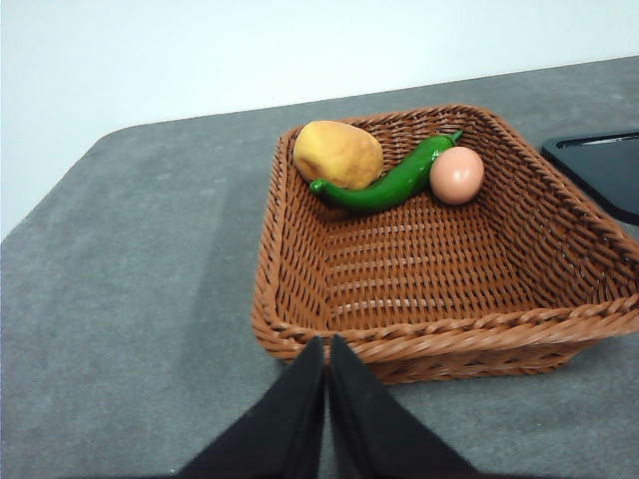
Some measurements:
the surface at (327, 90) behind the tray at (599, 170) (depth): 275 mm
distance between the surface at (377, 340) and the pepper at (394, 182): 204 mm
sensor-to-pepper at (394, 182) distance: 377 mm
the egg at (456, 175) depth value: 356 mm
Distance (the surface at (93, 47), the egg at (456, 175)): 547 mm
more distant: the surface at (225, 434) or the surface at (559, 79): the surface at (559, 79)
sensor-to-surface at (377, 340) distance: 199 mm
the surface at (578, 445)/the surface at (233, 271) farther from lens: the surface at (233, 271)
